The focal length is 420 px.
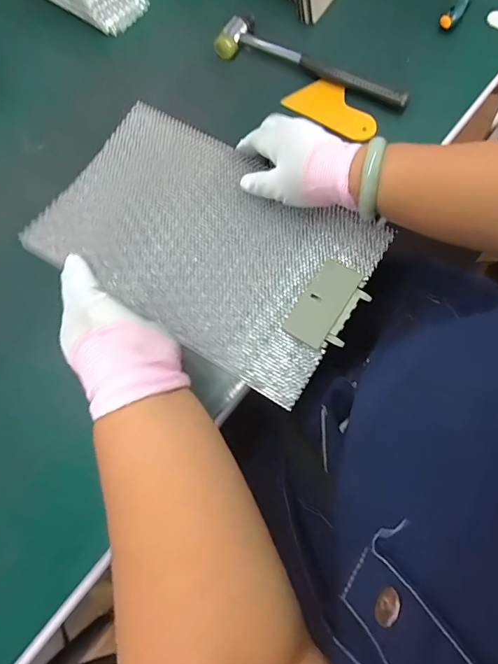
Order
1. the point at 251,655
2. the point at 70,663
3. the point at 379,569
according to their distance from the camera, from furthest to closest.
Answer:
the point at 70,663
the point at 251,655
the point at 379,569

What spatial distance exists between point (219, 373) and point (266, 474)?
0.385 feet

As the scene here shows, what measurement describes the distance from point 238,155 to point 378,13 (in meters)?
0.308

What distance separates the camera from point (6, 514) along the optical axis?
1.449ft

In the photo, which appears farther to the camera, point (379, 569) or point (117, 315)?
point (117, 315)

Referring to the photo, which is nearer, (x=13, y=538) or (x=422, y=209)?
(x=422, y=209)

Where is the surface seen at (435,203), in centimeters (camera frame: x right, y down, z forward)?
(15.6, -10.7, 32.6)

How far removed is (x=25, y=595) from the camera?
0.403m

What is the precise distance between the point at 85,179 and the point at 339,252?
292 millimetres

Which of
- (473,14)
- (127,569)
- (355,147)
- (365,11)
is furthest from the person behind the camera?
(365,11)

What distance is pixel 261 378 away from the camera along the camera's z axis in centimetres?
39.0

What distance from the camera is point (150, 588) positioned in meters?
0.237

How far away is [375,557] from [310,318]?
0.229 metres

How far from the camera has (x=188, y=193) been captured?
17.94 inches

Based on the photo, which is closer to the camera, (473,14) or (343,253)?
(343,253)

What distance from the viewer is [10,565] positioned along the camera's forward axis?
1.353ft

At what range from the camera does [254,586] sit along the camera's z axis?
9.62 inches

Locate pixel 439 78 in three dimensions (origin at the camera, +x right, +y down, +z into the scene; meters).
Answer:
(0.275, -0.365, 0.554)

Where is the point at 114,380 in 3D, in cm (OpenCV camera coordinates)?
(-8.1, 2.9, 28.1)

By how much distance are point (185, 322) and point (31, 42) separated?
0.465 m

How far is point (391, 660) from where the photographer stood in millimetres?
168

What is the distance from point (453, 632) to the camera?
0.152 meters

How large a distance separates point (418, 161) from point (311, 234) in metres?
0.129
